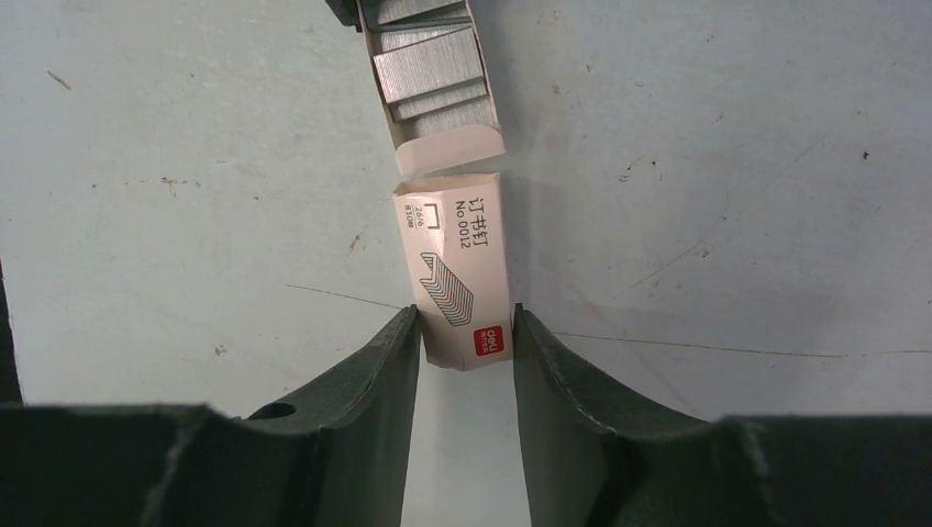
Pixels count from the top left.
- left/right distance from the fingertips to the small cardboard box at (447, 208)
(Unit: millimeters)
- Left 4 mm.
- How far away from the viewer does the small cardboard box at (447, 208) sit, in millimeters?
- Approximately 124 mm.
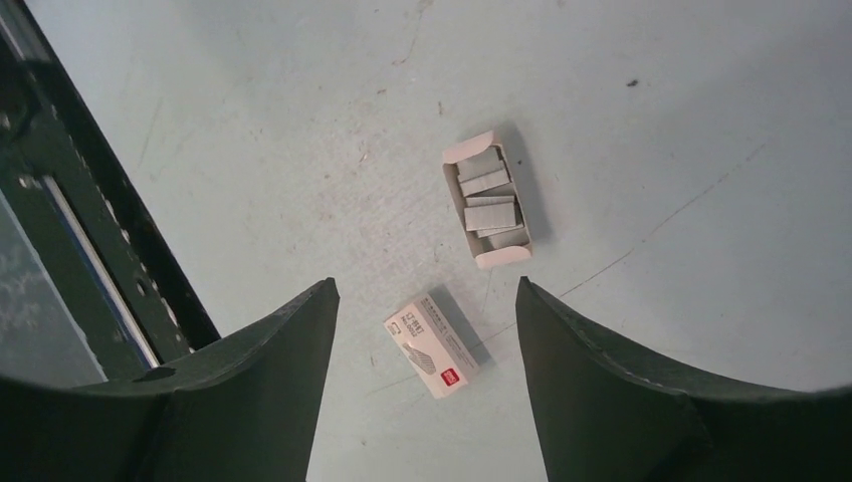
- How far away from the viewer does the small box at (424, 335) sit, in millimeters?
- Approximately 241 mm.
